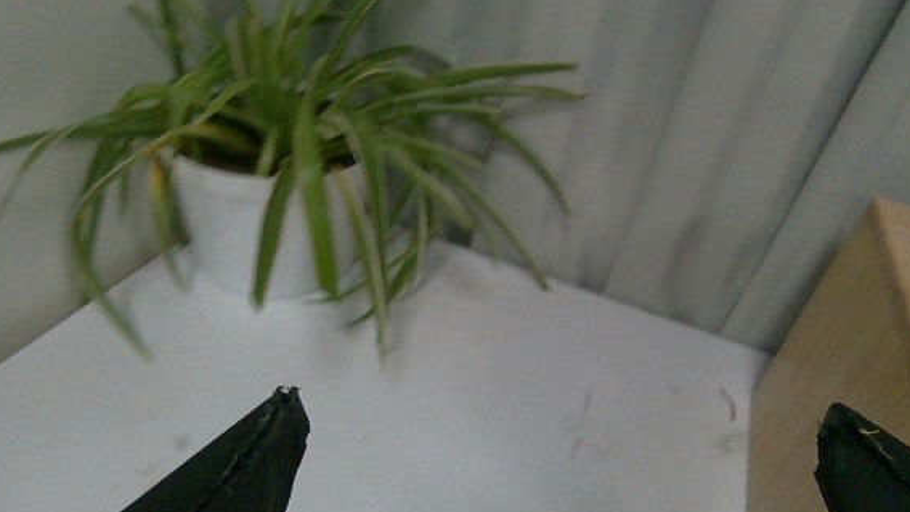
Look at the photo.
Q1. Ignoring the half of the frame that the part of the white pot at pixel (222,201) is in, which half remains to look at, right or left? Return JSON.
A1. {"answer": "right"}

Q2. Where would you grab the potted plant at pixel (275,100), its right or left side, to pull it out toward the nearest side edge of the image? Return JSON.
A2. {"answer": "left"}

